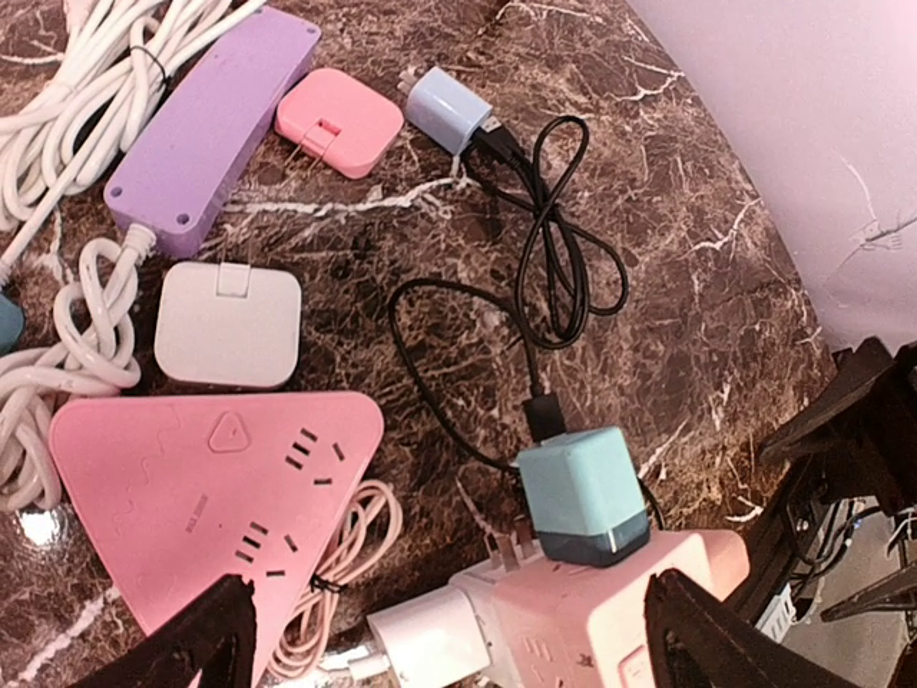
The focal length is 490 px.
<question>Counting pixel columns from the left edge, does the teal plug at (581, 486) sit in a higher-numbered column than the white adapter at (227, 328)?</question>
<answer>yes</answer>
<question>Printing this photo line by line beginning at the top, would the white adapter at (227, 328) start printing later than the pink adapter at (192, 490)?</question>
<answer>no</answer>
<question>The arm nudges the white adapter at (227, 328) directly toward the teal plug at (581, 486). In which image direction does the white adapter at (227, 328) move, left or right?</question>
<answer>right</answer>
<question>Seen from the wrist camera, should the robot steer its gripper left or right to approach the pink adapter at (192, 490)?</question>
<answer>left</answer>
<question>If pixel rows were numbered from the bottom of the photo upward, which of the teal plug at (581, 486) or the white adapter at (227, 328) would sit on a higher-numbered row?</question>
<answer>the white adapter</answer>
